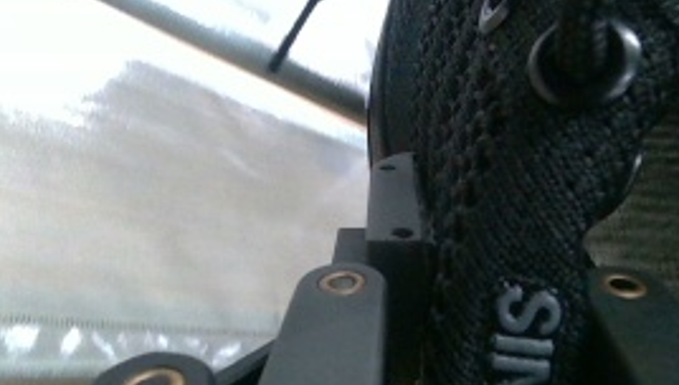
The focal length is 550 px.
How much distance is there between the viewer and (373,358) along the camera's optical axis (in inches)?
2.48

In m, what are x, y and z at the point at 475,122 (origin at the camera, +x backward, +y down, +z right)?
(-0.075, -0.010, 0.019)

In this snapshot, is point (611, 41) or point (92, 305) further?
point (92, 305)

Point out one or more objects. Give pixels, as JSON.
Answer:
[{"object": "lace eyelet", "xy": [568, 64]}]

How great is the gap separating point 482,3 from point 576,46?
0.020 m

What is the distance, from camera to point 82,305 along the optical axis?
11.40 inches

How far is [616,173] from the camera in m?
0.065

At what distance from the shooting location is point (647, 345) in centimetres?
6.0

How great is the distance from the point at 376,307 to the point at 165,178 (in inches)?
12.68

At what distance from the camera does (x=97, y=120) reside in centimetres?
36.5

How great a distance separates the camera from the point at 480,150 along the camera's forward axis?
0.072 metres

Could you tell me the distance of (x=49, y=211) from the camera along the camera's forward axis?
30.8 cm

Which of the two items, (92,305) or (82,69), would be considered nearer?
(92,305)

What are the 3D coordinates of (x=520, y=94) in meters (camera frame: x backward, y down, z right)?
(-0.068, -0.012, 0.023)

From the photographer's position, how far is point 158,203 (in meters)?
0.357

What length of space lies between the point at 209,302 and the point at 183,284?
0.71 inches

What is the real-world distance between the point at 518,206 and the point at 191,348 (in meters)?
0.279

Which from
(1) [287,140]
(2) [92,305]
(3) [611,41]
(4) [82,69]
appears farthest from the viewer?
(1) [287,140]
